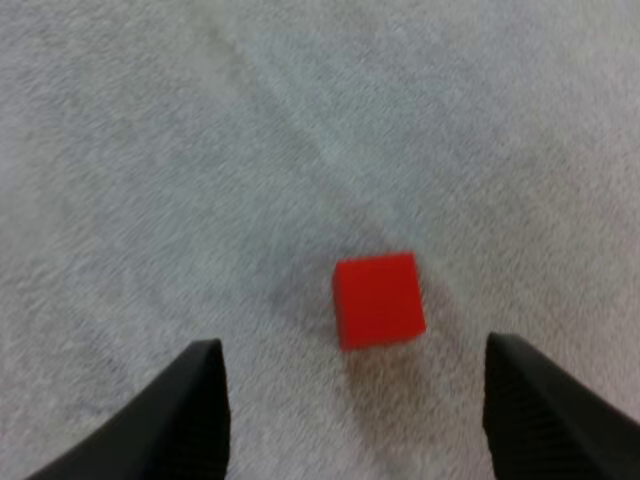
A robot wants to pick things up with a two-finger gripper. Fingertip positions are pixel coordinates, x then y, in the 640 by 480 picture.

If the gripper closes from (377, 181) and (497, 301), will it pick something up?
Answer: No

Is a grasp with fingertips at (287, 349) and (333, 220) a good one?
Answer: No

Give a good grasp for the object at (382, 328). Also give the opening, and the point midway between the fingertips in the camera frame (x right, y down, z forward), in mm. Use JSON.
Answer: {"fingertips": [[312, 313], [428, 298]], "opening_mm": 58, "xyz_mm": [22, 28, 297]}

